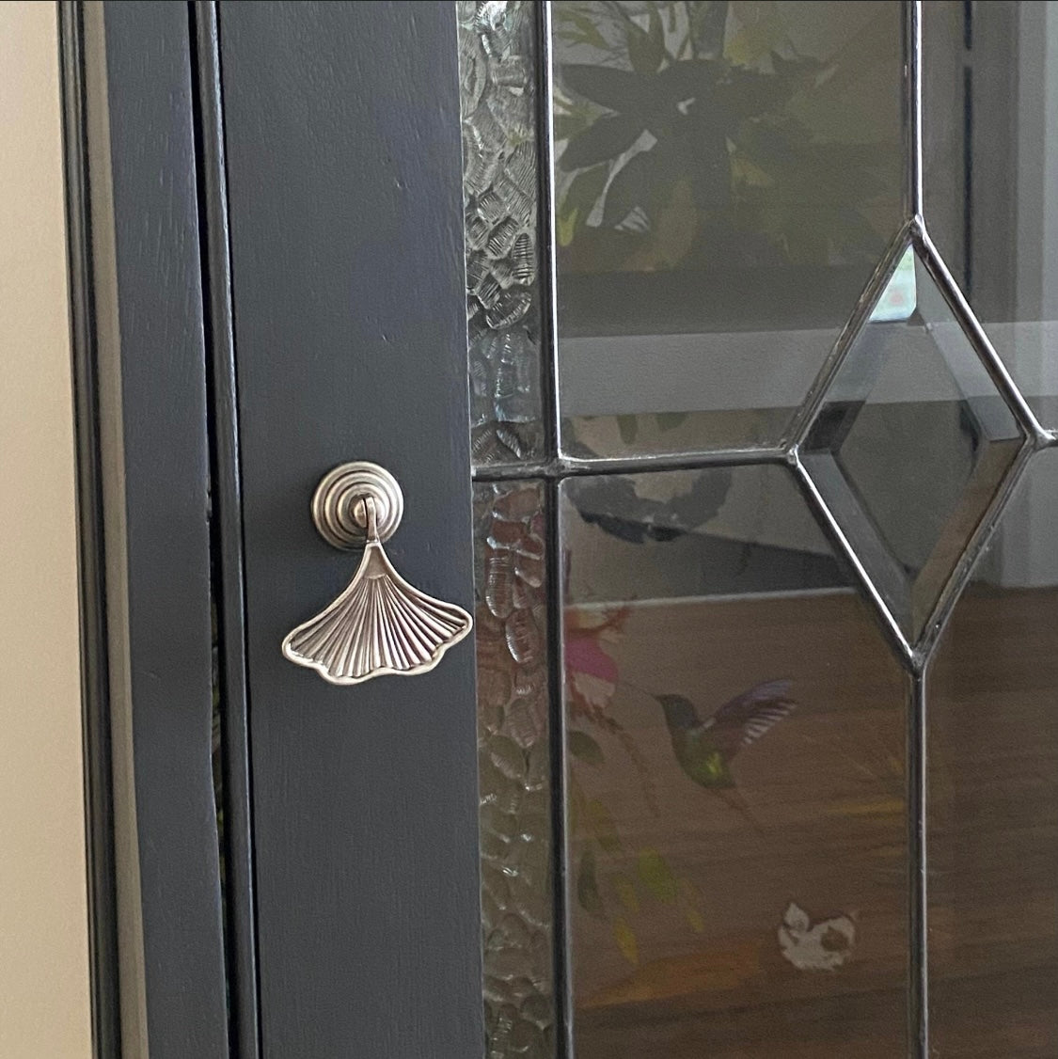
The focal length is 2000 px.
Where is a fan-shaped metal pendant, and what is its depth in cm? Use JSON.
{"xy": [371, 593], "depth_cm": 62.6}
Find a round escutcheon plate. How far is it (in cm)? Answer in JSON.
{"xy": [351, 506], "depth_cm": 62.7}
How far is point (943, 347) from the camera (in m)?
0.70
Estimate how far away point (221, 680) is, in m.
0.63
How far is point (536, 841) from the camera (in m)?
0.68
